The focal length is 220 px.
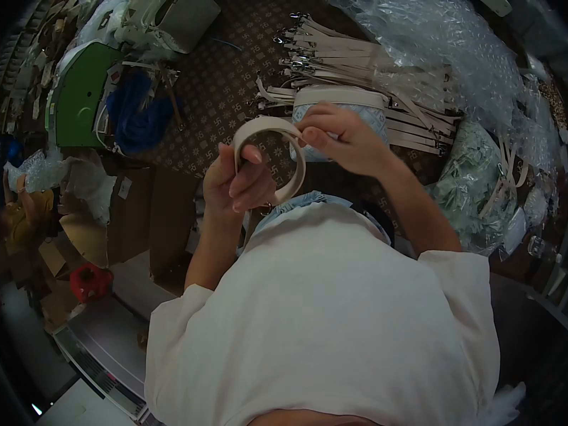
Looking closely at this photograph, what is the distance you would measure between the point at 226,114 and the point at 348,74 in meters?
0.33

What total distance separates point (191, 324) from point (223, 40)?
27.84 inches

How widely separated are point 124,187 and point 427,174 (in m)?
1.09

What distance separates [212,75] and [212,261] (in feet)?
1.73

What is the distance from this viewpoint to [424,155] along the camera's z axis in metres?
0.46

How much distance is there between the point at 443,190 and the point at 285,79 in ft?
1.55

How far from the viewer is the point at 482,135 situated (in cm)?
35.3

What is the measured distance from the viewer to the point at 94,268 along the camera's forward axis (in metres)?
1.57

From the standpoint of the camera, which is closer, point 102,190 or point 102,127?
point 102,127

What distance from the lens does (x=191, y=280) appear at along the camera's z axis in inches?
12.71

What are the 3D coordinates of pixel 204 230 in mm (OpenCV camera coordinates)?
(-113, 25, 295)

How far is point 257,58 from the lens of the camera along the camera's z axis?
48.5 centimetres

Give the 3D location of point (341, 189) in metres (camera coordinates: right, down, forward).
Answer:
(0.139, -0.057, 0.512)

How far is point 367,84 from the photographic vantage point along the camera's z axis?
409 mm

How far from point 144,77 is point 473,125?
991mm

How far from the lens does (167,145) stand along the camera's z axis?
1.893 ft

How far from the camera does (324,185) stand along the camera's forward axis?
1.695 ft

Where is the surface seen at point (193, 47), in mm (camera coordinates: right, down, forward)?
(-291, -525, 498)

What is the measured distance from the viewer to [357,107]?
0.39 m
